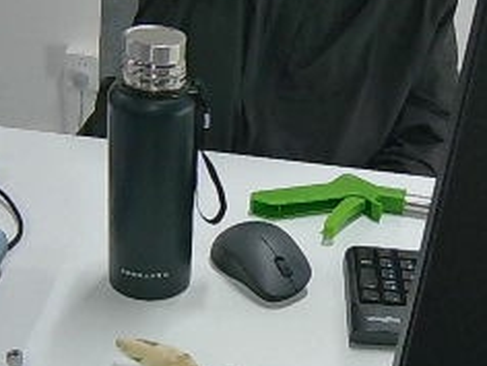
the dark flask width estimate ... 6.6 cm
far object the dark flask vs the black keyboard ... The black keyboard
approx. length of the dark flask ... 22.9 cm
